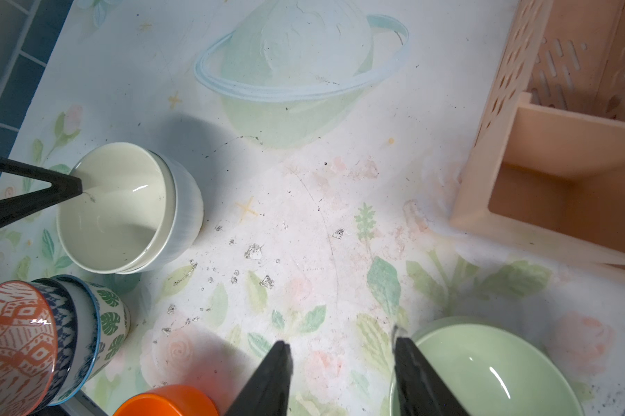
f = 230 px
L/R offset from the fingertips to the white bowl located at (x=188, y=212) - Left 5.9 inches.
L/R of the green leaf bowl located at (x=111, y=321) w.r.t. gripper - Left.
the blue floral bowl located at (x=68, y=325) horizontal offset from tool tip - Left 9.9 inches.
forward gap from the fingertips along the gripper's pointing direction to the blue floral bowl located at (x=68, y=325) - 3.5 inches.
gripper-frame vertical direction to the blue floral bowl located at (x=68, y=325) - Down.
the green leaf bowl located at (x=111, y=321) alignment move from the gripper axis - Left 9.6 inches / down 4.8 inches.
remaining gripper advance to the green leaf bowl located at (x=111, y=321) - 4.5 inches.
